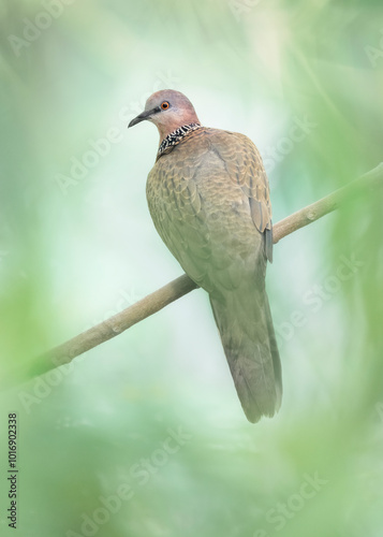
Is the point at column 70, row 447 farther from the camera than the branch at column 190, row 285, or is it the other way around?
The branch at column 190, row 285.

Say the depth of the spotted dove.
30.2 inches.

Between the point at column 57, row 48 and the branch at column 190, row 285, how far is it?
9.6 inches.

